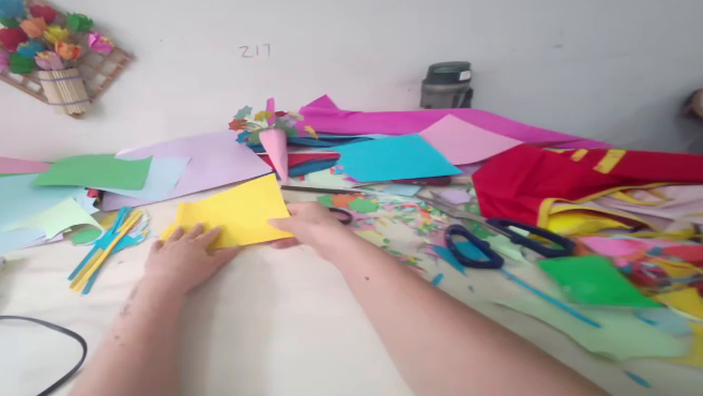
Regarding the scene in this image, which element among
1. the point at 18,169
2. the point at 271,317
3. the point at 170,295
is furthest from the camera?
the point at 18,169

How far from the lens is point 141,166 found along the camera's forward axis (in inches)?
22.02

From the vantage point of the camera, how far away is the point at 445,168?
595 millimetres

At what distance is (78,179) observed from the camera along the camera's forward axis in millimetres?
490

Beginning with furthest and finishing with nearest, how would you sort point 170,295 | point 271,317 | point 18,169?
point 18,169 > point 271,317 > point 170,295

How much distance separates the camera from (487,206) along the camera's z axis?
1.698 feet

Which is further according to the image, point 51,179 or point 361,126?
point 361,126

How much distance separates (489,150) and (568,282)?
304mm

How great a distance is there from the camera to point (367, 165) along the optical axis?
23.52 inches

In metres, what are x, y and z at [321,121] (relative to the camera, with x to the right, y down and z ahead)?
(-0.060, -0.215, 0.737)

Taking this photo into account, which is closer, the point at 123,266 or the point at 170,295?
the point at 170,295

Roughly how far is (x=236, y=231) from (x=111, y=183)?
0.292m

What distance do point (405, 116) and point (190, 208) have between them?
1.589 ft

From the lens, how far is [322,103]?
783mm

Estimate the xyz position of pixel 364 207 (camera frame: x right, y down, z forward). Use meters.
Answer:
(0.015, 0.017, 0.515)

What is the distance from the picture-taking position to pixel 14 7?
1.210 ft

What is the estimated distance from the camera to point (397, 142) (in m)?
0.656

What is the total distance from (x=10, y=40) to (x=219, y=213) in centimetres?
57.0

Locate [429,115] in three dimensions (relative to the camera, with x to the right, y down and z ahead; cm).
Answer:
(13.6, -20.9, 72.8)

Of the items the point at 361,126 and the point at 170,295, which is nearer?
the point at 170,295

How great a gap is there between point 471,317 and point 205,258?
228 mm

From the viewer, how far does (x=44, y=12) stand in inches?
16.28

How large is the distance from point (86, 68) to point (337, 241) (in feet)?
2.150
